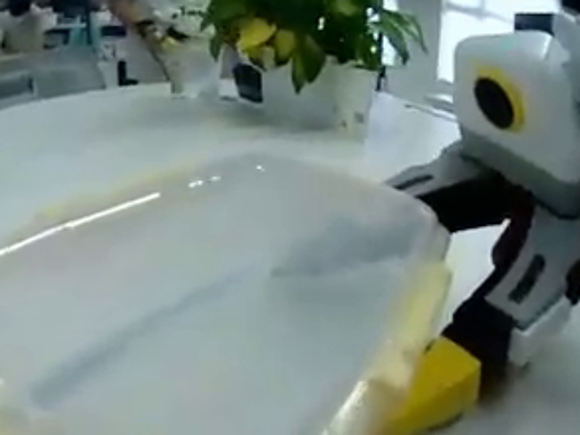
how far between the surface at (408, 26) and the potted green plant near (296, 28)
(Unit: centimetres) Leave out the unit.
20.5
Does the surface at (469, 263) appear closer to the camera than the potted green plant near (296, 28) in this picture? True or false?
true
What distance separates the surface at (2, 348) from the camera in centimetres? Leave out the unit.
11.9
Is the surface at (167, 384) further away from the camera than the surface at (52, 34)? True or false?
false
distance from camera to the surface at (408, 26) in centimetres? Leave out the unit.
64.6
How far off is the surface at (296, 300) from whoever took this picture in centimetres? Leave out the unit.
18.4
At what distance from the camera does the surface at (310, 388) appear in centimetres? Leave out the unit.
13.9
